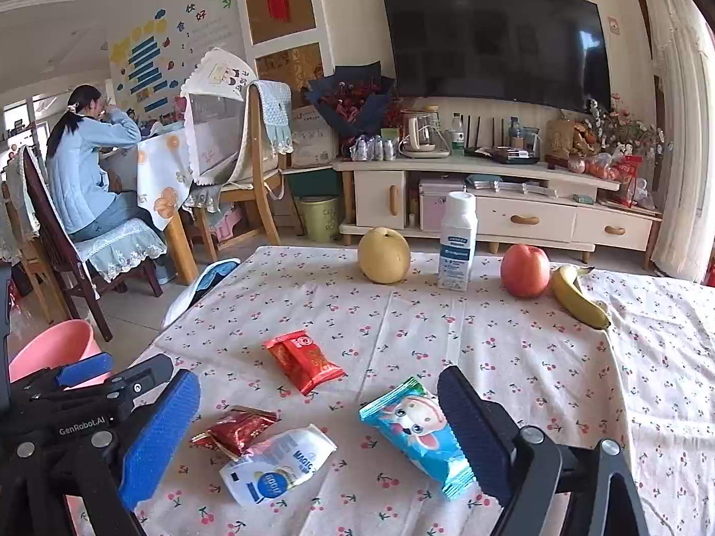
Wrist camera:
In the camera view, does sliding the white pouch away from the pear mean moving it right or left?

left

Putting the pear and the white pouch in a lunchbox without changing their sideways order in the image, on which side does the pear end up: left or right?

right

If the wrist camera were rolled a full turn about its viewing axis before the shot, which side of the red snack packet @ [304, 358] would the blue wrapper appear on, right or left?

right

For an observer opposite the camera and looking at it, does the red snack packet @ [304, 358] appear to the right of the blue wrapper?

yes

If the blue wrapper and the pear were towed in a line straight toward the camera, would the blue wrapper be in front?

yes

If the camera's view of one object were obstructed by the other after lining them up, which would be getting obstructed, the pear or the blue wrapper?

the pear

